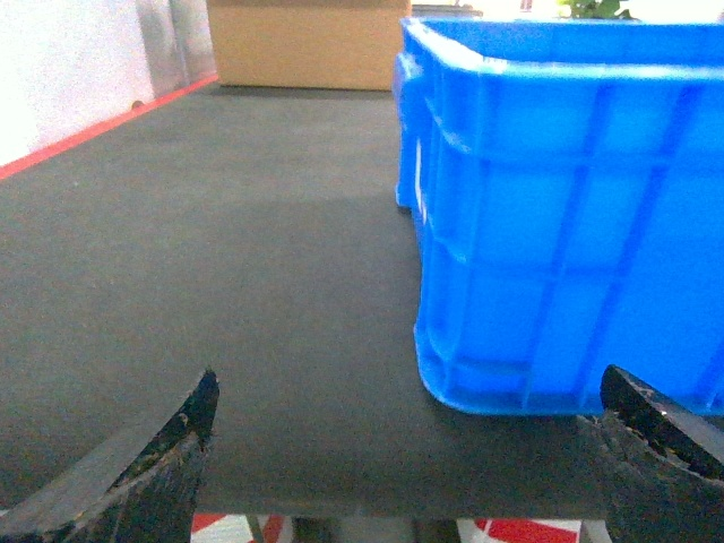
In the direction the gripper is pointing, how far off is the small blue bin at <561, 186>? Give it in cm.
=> Approximately 9.4 cm
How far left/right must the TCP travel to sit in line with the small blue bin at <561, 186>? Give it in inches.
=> Right 2.5 in
